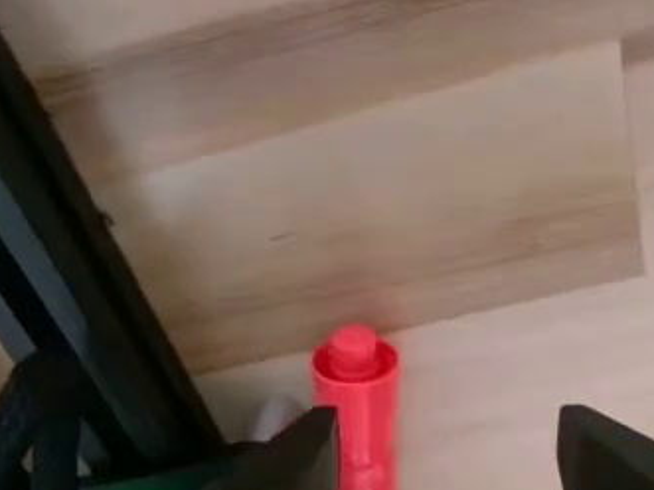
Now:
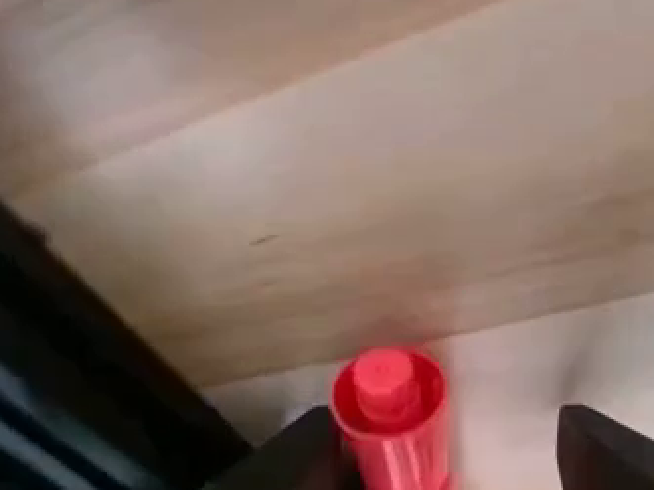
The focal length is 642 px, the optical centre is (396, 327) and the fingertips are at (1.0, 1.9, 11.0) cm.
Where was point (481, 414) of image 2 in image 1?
[416, 405]
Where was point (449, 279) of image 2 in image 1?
[404, 277]
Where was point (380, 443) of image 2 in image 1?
[349, 391]
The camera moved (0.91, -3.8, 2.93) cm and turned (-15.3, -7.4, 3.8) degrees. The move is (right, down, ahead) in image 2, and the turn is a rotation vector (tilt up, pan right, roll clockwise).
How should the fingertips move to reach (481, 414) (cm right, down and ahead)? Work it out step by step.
Match in image 1: (416, 405)
Lens distortion: small
With the camera's turn undone = (416, 405) rotated by (15.3, 7.4, -3.8) degrees = (500, 228)
Shift in y = 228 - 414 = -186 px
Pixels from centre = 228 - 327 = -99 px
Depth = (focal length × move down - pixels from centre × move ahead) / shift = (642 × (-3.8) - (-99) × 2.93) / (-186) = (-2439.6 - (-290.07)) / (-186) = -2149.53 / (-186) = 11.6 cm
Right of the camera = (x - centre x) × depth / focal length = (481 - 396) × 11.6 / 642 = 1.5 cm
Down from the camera = (y - centre y) × depth / focal length = (414 - 327) × 11.6 / 642 = 1.6 cm
From the fingertips = (right, down, depth) - fingertips = (1.5, 1.6, 11.6) - (1.0, 1.9, 11.0) = (0.5, -0.3, 0.6) cm
If I closed now, would that point be between the fingertips? maybe
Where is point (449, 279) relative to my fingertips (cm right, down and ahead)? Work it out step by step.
Match in image 1: (404, 277)
Lens distortion: small
With the camera's turn undone = (404, 277) rotated by (15.3, 7.4, -3.8) degrees = (481, 92)
Shift in y = 92 - 279 = -187 px
Pixels from centre = 92 - 327 = -235 px
Depth = (focal length × move down - pixels from centre × move ahead) / shift = (642 × (-3.8) - (-235) × 2.93) / (-187) = (-2439.6 - (-688.55)) / (-187) = -1751.05 / (-187) = 9.4 cm
Right of the camera = (x - centre x) × depth / focal length = (449 - 396) × 9.4 / 642 = 0.8 cm
Down from the camera = (y - centre y) × depth / focal length = (279 - 327) × 9.4 / 642 = -0.7 cm
From the fingertips = (right, down, depth) - fingertips = (0.8, -0.7, 9.4) - (1.0, 1.9, 11.0) = (-0.2, -2.6, -1.6) cm
If I closed now, would that point be between the fingertips? no
